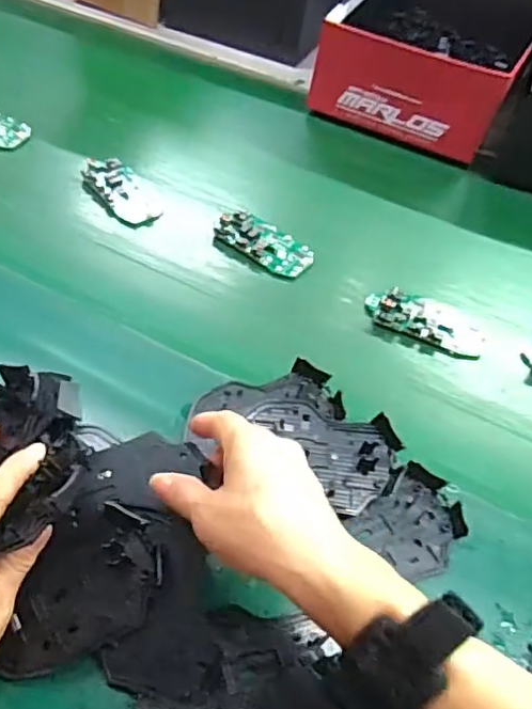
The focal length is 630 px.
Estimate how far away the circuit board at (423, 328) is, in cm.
51.6
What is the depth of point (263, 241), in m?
0.556
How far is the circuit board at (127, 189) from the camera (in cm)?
59.6
